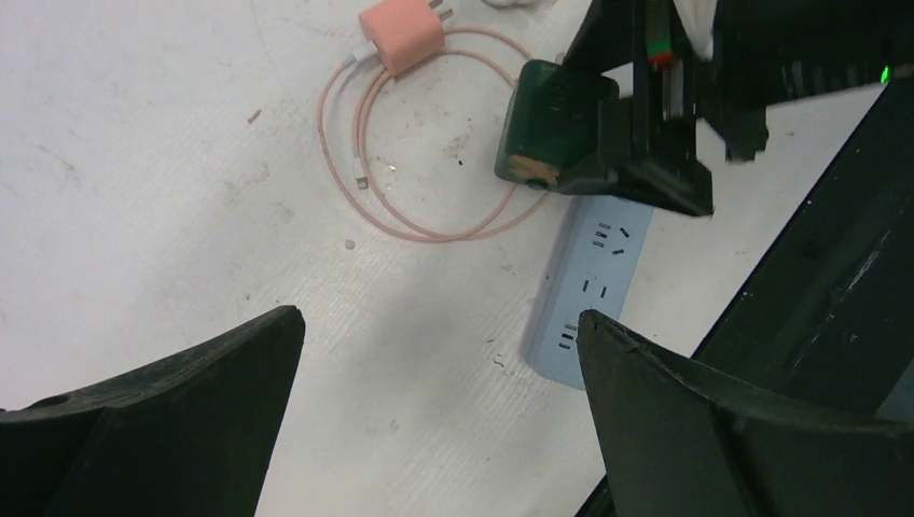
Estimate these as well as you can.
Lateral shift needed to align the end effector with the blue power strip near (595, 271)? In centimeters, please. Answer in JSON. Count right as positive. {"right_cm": 9.5}
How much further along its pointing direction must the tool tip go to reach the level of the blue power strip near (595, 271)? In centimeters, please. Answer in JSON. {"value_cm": 10.7}
